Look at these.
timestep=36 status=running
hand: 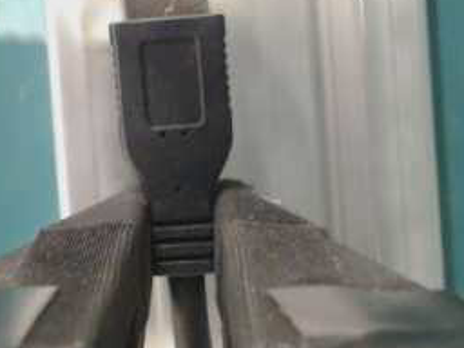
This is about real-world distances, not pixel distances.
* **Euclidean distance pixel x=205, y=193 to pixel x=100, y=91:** 4 cm.
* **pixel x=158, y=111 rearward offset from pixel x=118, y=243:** 3 cm.
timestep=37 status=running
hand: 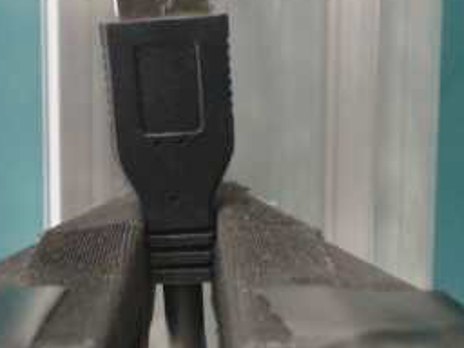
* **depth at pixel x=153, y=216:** 15 cm.
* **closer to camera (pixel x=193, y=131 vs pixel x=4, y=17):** Pixel x=193, y=131.
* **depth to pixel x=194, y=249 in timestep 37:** 15 cm.
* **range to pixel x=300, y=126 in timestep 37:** 19 cm.
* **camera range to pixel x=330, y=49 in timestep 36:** 19 cm.
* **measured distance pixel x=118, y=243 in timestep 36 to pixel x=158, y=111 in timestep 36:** 3 cm.
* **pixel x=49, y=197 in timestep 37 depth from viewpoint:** 19 cm.
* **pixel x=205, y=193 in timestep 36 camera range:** 16 cm.
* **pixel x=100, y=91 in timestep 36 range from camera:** 19 cm.
